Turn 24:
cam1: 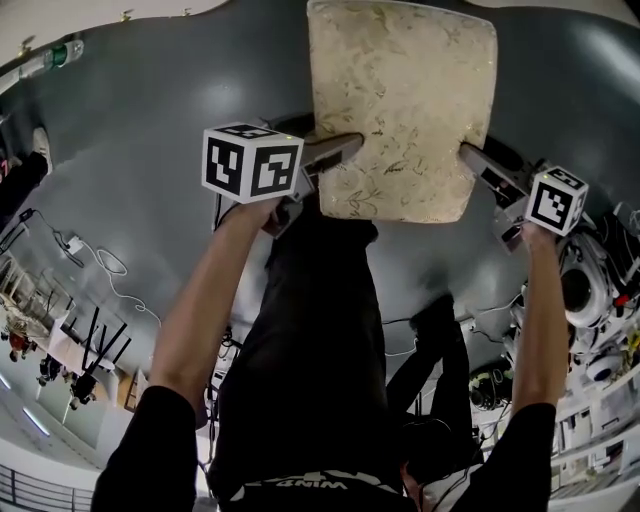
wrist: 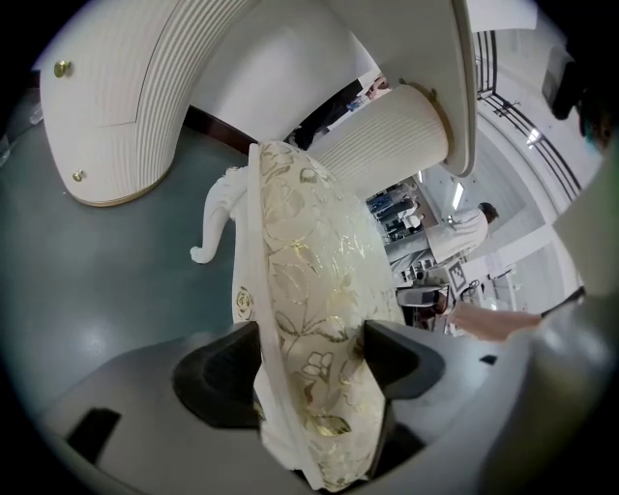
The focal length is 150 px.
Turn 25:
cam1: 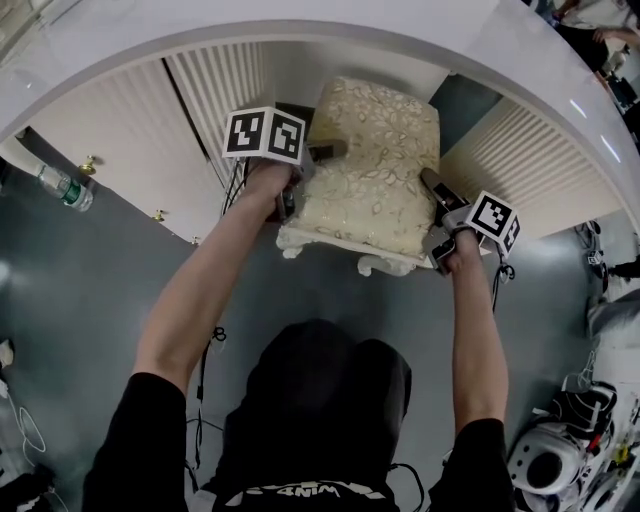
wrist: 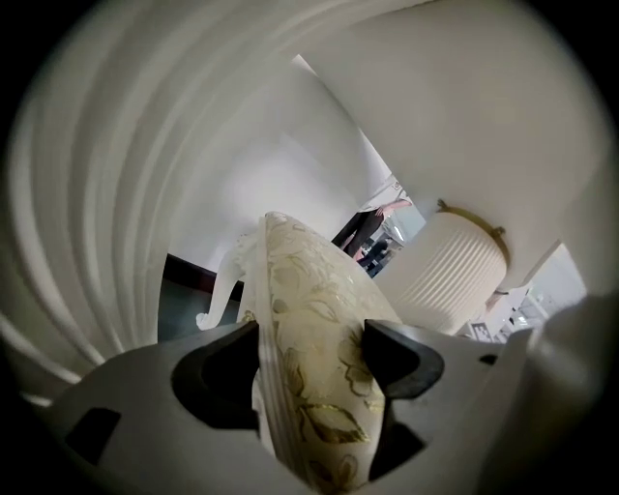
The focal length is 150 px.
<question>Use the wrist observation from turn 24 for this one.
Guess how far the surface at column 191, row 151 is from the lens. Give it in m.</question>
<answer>around 0.407 m</answer>
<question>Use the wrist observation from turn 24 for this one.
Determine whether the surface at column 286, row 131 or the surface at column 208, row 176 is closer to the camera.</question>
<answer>the surface at column 208, row 176</answer>
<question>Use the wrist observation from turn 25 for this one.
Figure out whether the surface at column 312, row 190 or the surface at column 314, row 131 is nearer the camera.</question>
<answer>the surface at column 314, row 131</answer>
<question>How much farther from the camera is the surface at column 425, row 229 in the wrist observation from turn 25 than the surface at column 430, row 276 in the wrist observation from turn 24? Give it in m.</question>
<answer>0.067 m</answer>
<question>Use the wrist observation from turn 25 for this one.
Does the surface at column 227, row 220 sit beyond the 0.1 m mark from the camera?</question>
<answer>yep</answer>
